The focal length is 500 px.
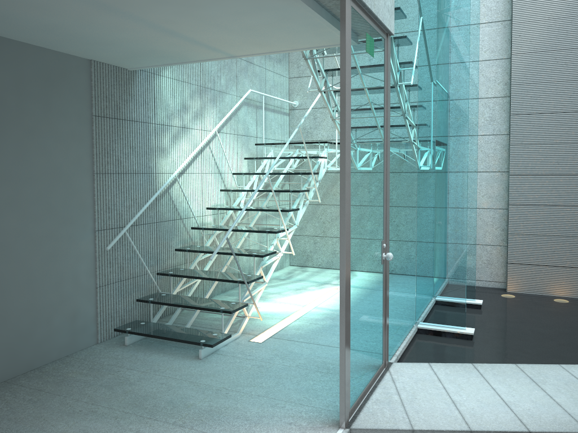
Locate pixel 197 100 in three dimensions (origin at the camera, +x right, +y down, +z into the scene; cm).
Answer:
(-84, -91, 461)

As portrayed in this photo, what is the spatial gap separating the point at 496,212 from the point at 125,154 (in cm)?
392

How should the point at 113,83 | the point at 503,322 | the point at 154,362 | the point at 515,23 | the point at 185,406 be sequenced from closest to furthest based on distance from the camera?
the point at 185,406, the point at 154,362, the point at 113,83, the point at 503,322, the point at 515,23

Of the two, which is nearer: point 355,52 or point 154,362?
point 355,52

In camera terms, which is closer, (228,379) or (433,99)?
(228,379)

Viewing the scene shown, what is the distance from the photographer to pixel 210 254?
445 centimetres

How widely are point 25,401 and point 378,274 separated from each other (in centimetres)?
204

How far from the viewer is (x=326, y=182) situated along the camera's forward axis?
6260 millimetres

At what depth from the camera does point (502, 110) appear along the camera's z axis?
5.39m

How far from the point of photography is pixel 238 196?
5305mm

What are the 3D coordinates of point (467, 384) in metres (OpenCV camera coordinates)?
(1.02, 1.06, 2.86)

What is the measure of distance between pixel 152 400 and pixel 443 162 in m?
2.63

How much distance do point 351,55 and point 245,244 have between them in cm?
340

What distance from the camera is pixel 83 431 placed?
2352 millimetres

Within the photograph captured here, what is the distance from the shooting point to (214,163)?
4.88m

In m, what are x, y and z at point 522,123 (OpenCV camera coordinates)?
(2.41, -0.78, 5.16)

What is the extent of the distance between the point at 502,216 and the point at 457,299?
77.6 inches

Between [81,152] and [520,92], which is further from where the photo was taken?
[520,92]

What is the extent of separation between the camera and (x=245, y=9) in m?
2.42

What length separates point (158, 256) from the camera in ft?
13.6

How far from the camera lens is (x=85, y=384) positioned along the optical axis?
288 cm

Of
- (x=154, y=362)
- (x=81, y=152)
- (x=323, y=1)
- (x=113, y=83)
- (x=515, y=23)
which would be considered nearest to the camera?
(x=323, y=1)

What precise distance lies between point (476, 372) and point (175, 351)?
194cm
